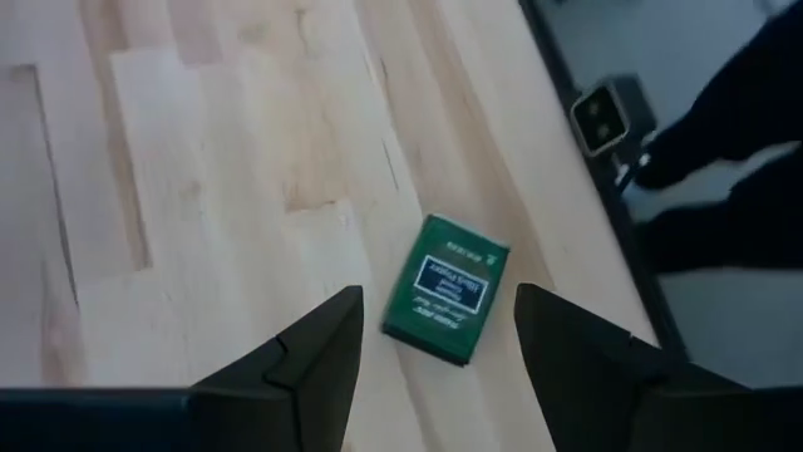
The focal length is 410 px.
[request] Teleop here, how wide is the spice tin located at (444, 289) so I can set the jaws?
(A) 5.9 centimeters
(B) 3.0 centimeters
(C) 11.6 centimeters
[reply] (A)
[request] Please tell me the depth of the spice tin located at (444, 289) as seen from the camera.
(A) 25.1 centimeters
(B) 17.6 centimeters
[reply] (A)
